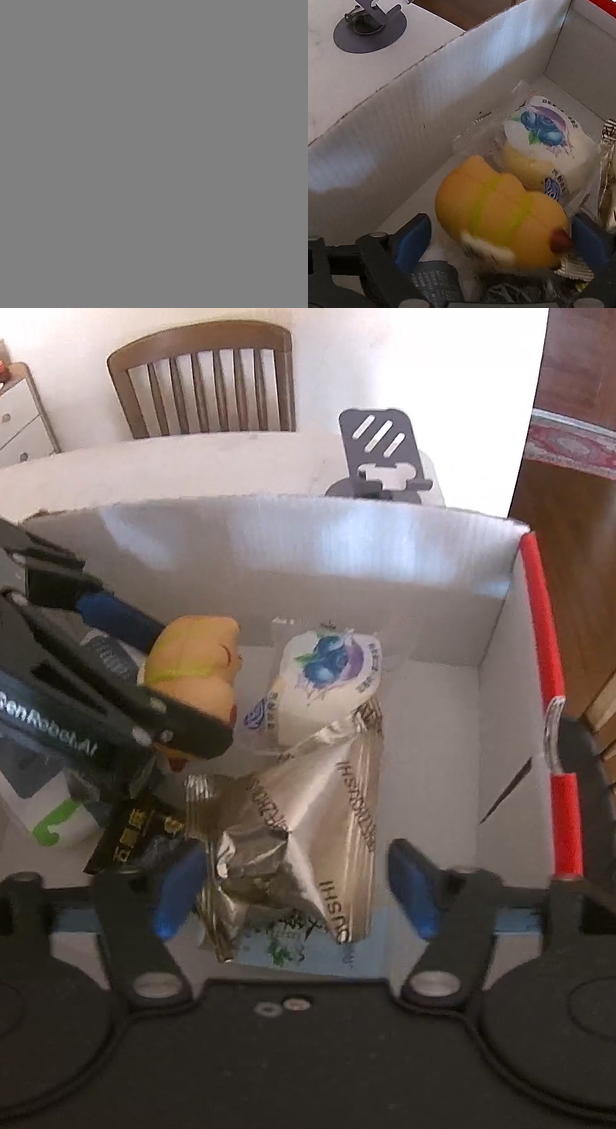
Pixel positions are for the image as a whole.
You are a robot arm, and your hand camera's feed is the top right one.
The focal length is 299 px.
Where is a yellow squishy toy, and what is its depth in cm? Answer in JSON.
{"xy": [501, 213], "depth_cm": 13.7}
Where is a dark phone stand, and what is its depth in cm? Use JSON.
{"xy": [369, 6], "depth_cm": 22.7}
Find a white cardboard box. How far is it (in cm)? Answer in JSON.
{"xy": [410, 105], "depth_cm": 13.8}
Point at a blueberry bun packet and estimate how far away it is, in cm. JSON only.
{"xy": [545, 137], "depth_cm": 18.6}
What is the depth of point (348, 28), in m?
0.279
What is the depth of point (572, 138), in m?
0.190
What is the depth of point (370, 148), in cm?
13.1
